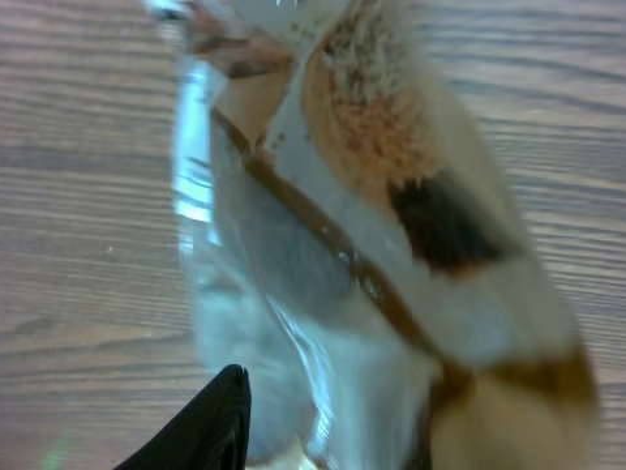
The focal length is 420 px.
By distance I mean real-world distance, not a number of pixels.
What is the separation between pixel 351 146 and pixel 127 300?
0.422ft

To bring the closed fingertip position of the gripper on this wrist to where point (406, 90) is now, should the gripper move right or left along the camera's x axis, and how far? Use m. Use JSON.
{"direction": "right", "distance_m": 0.028}

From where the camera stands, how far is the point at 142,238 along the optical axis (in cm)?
18.2

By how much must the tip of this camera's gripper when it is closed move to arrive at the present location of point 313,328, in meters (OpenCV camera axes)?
(-0.002, 0.006, 0.090)

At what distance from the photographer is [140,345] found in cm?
21.5

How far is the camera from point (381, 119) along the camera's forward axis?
144mm

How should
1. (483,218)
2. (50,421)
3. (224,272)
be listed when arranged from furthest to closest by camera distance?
(50,421)
(224,272)
(483,218)

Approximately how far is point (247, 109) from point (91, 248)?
0.097 m

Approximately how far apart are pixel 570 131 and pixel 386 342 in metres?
0.110

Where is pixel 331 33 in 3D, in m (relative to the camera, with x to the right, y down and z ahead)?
(0.006, -0.064, 0.134)

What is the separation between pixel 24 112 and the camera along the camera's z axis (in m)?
0.159

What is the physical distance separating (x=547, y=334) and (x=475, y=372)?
0.119 feet

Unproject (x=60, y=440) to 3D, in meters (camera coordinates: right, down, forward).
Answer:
(-0.156, 0.127, 0.265)

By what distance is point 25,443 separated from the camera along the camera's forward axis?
0.885 feet

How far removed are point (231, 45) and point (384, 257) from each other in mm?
96

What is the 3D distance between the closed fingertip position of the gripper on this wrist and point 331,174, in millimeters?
83

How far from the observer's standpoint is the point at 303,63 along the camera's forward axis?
0.456 feet

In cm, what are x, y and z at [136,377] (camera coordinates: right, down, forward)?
(-9.4, 7.6, 22.7)

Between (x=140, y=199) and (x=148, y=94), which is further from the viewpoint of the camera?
(x=140, y=199)

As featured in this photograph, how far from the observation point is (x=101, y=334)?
21.4cm

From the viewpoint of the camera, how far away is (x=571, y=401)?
20.2cm

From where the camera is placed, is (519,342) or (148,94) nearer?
(148,94)

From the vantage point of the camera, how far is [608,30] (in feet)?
0.409

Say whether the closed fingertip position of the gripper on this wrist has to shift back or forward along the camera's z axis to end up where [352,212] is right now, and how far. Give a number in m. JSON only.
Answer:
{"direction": "forward", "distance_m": 0.068}

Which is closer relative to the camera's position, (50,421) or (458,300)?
(458,300)

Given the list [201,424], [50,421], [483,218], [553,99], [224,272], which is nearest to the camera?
[201,424]
